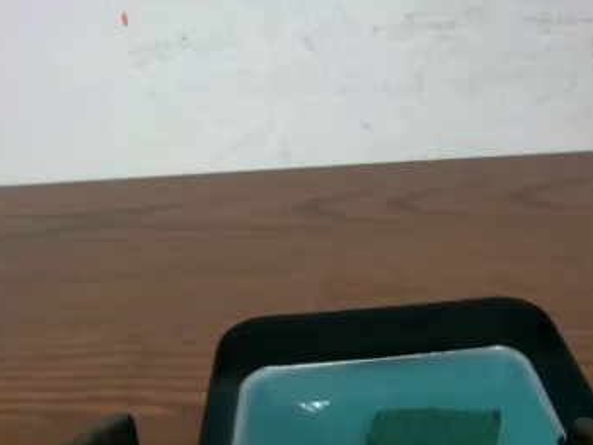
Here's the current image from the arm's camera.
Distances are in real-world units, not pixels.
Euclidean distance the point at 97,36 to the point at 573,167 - 48.9 centimeters
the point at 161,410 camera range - 32.3 centimeters
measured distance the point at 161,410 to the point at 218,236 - 20.2 centimeters
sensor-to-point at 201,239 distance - 49.8 centimeters
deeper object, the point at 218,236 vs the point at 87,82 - the point at 87,82
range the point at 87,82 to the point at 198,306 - 29.5 centimeters
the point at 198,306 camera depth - 40.9 centimeters
